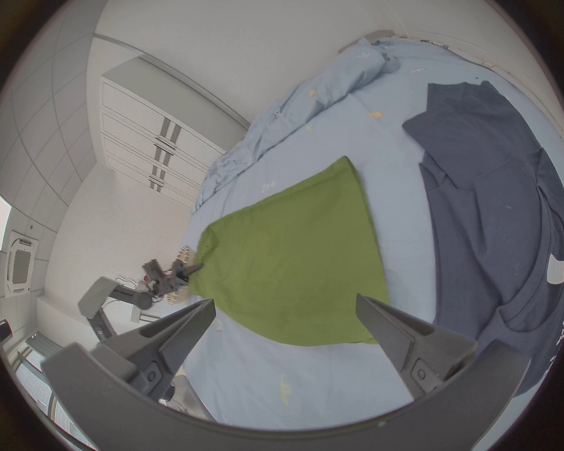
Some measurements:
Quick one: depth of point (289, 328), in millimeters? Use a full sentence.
Point (289, 328) has a depth from the camera of 177 mm.
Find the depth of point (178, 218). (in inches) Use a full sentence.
From the lens, point (178, 218) is about 95.6 in away.
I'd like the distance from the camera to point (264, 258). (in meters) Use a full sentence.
Along the camera's viewing axis, point (264, 258) is 0.286 m out.
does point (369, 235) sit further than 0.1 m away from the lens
yep
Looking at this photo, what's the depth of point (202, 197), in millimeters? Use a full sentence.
In camera coordinates, point (202, 197) has a depth of 1054 mm.
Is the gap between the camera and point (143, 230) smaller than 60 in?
nope
